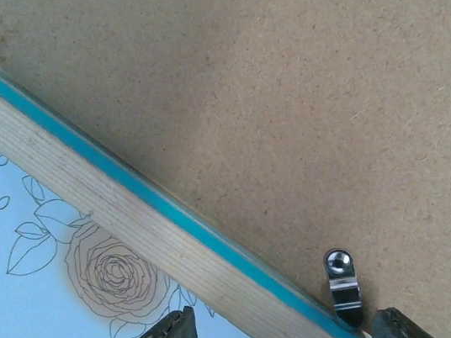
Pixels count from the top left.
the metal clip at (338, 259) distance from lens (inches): 4
